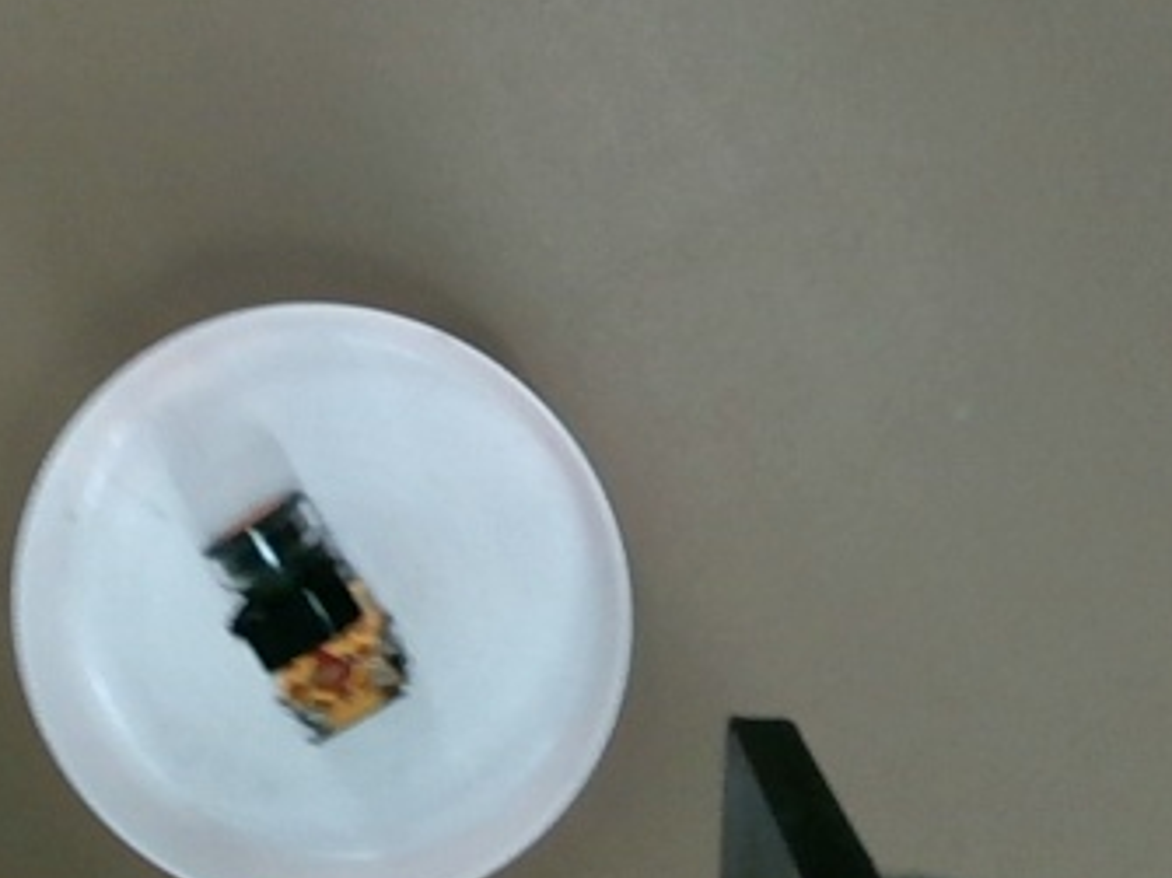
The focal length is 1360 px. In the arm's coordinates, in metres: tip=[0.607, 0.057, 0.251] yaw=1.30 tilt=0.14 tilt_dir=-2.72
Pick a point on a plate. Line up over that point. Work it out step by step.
Plate: at (491, 463)
Spot straight below the gripper: (457, 448)
Error right in the image ≈ 0.011 m
Error up in the image ≈ -0.004 m
Image right, in the arm's axes = (cos(yaw), sin(yaw)) = (cos(1.30), sin(1.30)) = (0.267, 0.964)
Image up, in the arm's axes = (-sin(yaw), cos(yaw)) = (-0.964, 0.267)
Move = error right × image right + error up × image up = 0.011 × (0.267, 0.964) + (-0.004) × (-0.964, 0.267) = (0.007, 0.010) m
New position = tip + move = (0.607, 0.057) + (0.007, 0.010) = (0.614, 0.067) m
Distance to move = √(0.007² + 0.010²) = 0.012 m
Lined up already (within 0.02 m)? 0.012 < 0.02, so yes
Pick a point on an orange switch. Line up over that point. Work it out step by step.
Orange switch: at (309, 613)
Spot straight below the gripper: (457, 448)
Error right in the image ≈ -0.042 m
Error up in the image ≈ -0.044 m
Image right, in the arm's axes = (cos(yaw), sin(yaw)) = (cos(1.30), sin(1.30)) = (0.267, 0.964)
Image up, in the arm's axes = (-sin(yaw), cos(yaw)) = (-0.964, 0.267)
Move = error right × image right + error up × image up = -0.042 × (0.267, 0.964) + (-0.044) × (-0.964, 0.267) = (0.031, -0.052) m
New position = tip + move = (0.607, 0.057) + (0.031, -0.052) = (0.638, 0.005) m
Distance to move = √(0.031² + (-0.052)²) = 0.061 m
Lined up already (within 0.02 m)? 0.061 ≥ 0.02, so no
